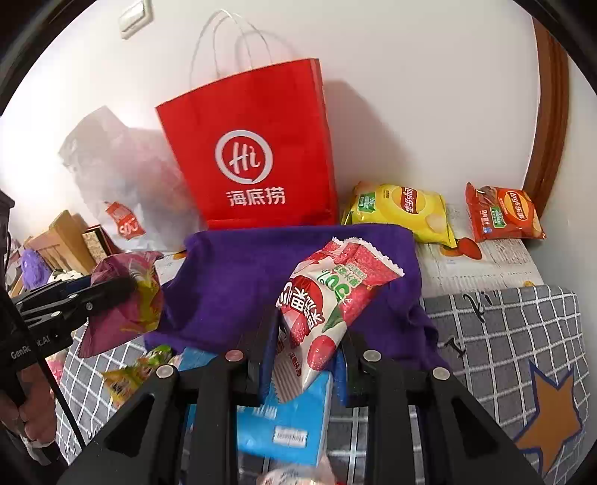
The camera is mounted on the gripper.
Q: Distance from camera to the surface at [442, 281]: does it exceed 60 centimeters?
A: no
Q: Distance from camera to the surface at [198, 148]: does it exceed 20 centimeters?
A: yes
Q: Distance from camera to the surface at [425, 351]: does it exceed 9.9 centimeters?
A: yes
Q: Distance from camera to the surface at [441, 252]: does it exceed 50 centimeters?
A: no
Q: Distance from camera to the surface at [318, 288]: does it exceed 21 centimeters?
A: no
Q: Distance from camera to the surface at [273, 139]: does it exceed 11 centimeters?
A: yes
